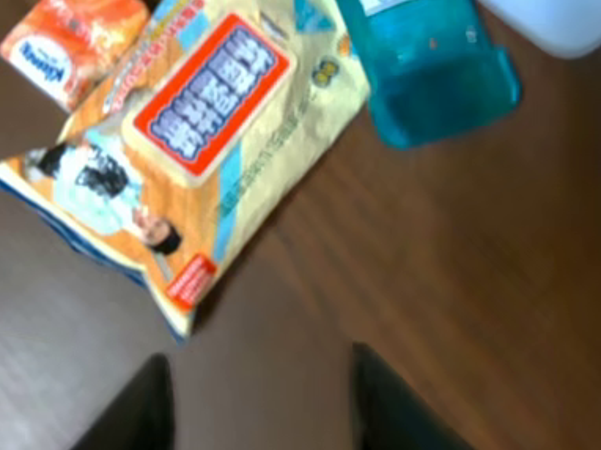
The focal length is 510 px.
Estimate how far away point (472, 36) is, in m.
0.266
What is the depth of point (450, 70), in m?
0.265
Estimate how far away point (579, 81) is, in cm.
29.0
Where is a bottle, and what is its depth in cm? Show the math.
Position in the image: (446, 87)
Endpoints: (352, 43), (469, 0)
Size in pixels = √((469 − 352)² + (43 − 0)²) = 125 px
Physical size ≈ 6.5 cm
Distance = focal length × physical size / size in pixels = 510 × 6.5 / 125 = 26.5 cm
